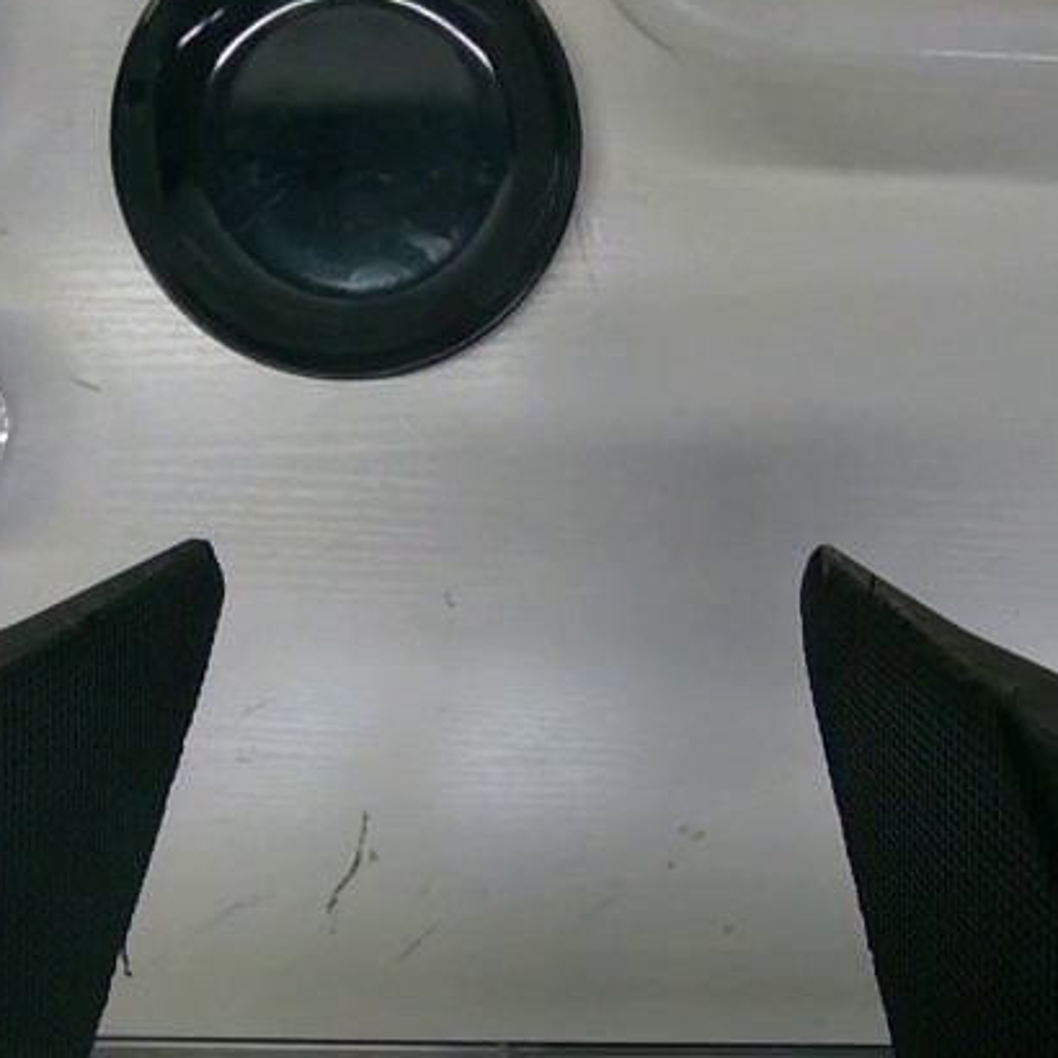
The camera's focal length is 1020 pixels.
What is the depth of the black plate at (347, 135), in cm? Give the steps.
Real span ≈ 14.9 cm
Edges: (112, 138), (579, 138)
Apparent span = 579 - 112 = 467 px
Depth = focal length · real span / apparent span = 1020 · 14.9 / 467 = 32.5 cm
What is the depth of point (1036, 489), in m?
0.349
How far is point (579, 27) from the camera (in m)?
0.332
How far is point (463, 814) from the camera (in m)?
0.365
